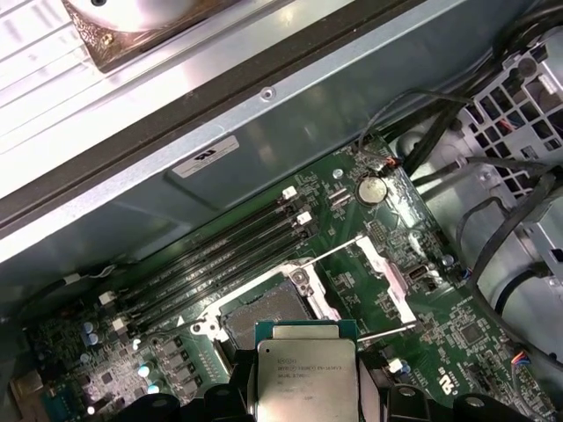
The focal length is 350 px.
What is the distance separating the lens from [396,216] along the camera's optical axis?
0.839ft

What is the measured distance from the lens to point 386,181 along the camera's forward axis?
25.8 cm

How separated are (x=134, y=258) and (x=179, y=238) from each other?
0.115ft

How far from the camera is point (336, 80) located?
0.410 ft

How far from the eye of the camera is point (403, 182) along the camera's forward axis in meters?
0.258

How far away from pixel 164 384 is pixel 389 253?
7.39 inches

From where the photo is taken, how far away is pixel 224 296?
0.252 metres

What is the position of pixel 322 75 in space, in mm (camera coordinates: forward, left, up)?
(114, -13, 46)

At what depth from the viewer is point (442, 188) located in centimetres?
27.1

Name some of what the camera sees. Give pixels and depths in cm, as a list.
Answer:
- coin battery [371,186]: 25.4 cm

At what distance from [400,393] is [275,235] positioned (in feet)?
0.529

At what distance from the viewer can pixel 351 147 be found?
26.2cm

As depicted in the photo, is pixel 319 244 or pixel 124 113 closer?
pixel 319 244

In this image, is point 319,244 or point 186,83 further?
point 186,83

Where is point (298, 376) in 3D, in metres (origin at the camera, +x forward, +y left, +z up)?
(0.142, -0.007, -0.066)

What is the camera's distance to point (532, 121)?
209 mm

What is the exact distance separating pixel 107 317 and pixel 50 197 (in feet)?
0.565

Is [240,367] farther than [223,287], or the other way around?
[223,287]
